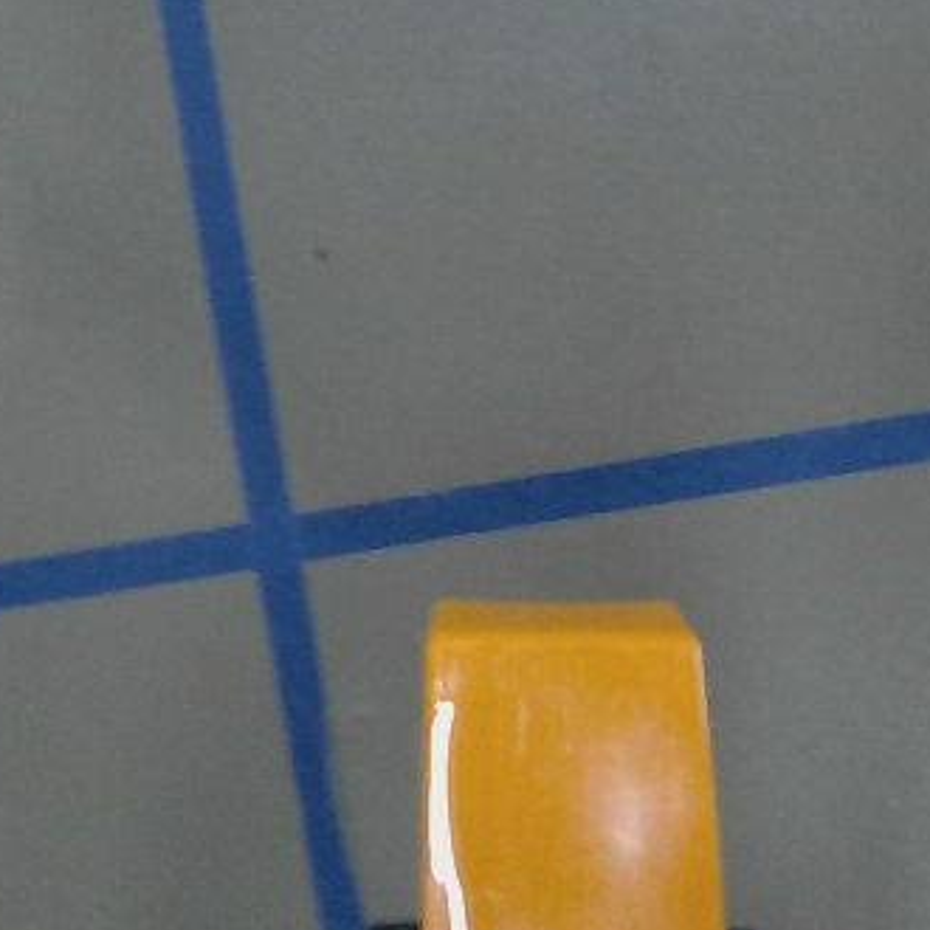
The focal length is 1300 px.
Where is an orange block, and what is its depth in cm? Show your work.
Pixel: (570, 784)
Endpoints: (426, 789), (714, 789)
Size in pixels = 714 − 426 = 288 px
Actual size ≈ 3.1 cm
Depth = focal length × actual size / size in pixels = 1300 × 3.1 / 288 = 14.0 cm
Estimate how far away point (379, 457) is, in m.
0.27
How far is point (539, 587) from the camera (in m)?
0.27
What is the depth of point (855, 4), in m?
0.26
